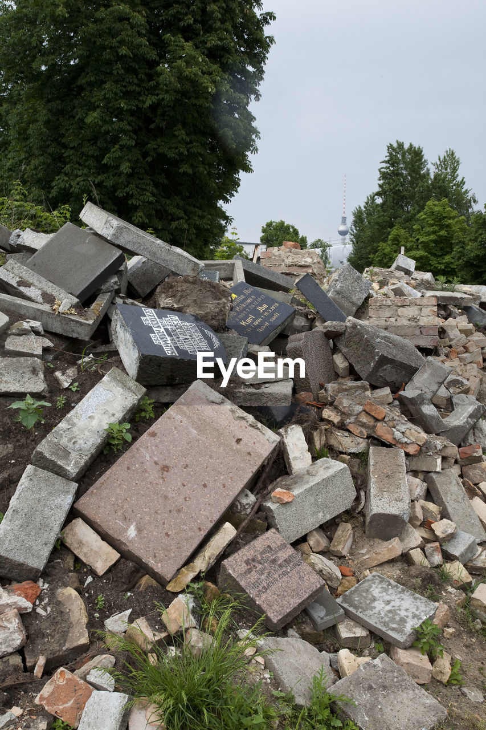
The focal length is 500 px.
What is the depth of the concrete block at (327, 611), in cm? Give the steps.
Edge pixels: (321, 591), (342, 620)
Real size ≈ 23.4 cm
Size in pixels = √((342 − 321)² + (620 − 591)²) = 36 px
Depth = focal length × real size ÷ size in pixels = 500 × 23.4 ÷ 36 = 325.0 cm
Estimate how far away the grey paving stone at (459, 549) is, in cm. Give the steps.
Edge pixels: (447, 558), (473, 535)
Real size ≈ 27.8 cm
Size in pixels = √((473 − 447)² + (558 − 535)²) = 35 px
Depth = focal length × real size ÷ size in pixels = 500 × 27.8 ÷ 35 = 397.1 cm
